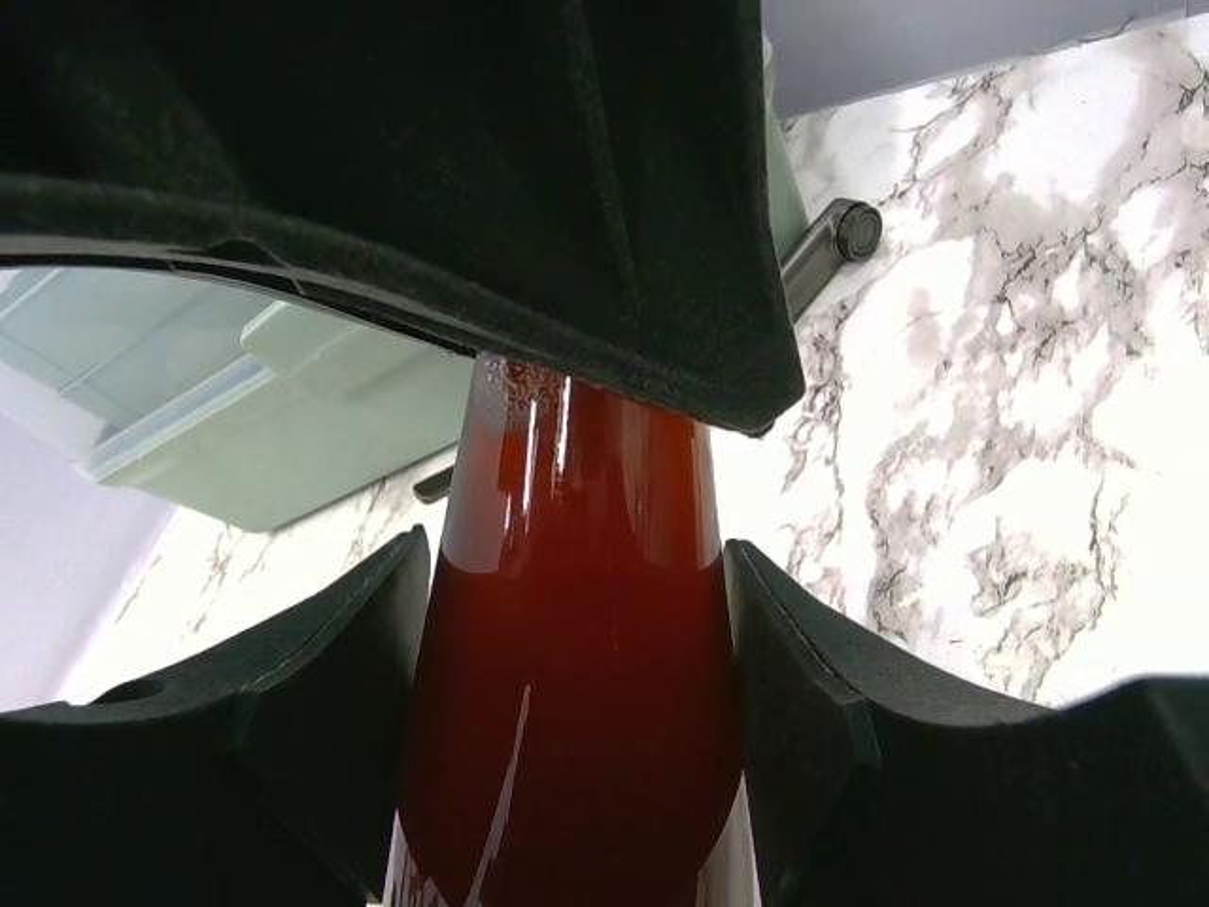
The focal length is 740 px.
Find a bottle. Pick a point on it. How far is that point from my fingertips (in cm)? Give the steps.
Where the fingertips would meet: at (577, 556), depth ≈ 14.9 cm
Bottle: at (573, 764), depth ≈ 10.9 cm
Ahead = object depth - fingertip depth = 10.9 - 14.9 = -4.0 cm
Right of the fingertips ≈ 0.1 cm
Down from the fingertips ≈ 2.6 cm
Straight-line distance = sqrt(ahead^2 + right^2 + down^2) = sqrt((-4.0)^2 + 0.1^2 + 2.6^2) = 4.8 cm
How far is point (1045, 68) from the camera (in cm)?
35.7
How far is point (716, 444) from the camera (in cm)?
33.7
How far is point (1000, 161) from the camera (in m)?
0.34
